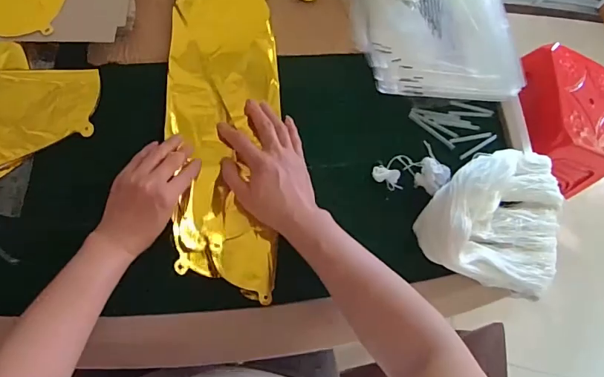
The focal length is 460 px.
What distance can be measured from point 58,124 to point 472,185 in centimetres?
50.2

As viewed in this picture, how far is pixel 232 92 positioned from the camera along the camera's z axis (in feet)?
1.81

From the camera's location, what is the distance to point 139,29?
1.774 feet

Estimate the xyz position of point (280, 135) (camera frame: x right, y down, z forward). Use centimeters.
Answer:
(-2.5, -6.0, 52.4)

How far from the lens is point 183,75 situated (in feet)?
1.75

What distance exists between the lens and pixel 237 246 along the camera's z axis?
1.657 feet

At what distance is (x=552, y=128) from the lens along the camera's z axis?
1157 mm

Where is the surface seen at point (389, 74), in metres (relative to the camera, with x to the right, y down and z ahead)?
(0.124, -0.152, 0.605)

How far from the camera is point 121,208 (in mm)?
434

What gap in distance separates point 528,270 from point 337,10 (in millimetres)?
456

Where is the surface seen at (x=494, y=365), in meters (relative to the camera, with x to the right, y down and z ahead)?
(0.462, 0.407, 0.935)

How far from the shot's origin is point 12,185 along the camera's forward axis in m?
0.45

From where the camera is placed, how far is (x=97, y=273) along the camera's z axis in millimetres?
410

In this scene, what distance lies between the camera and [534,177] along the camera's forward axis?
0.60 metres
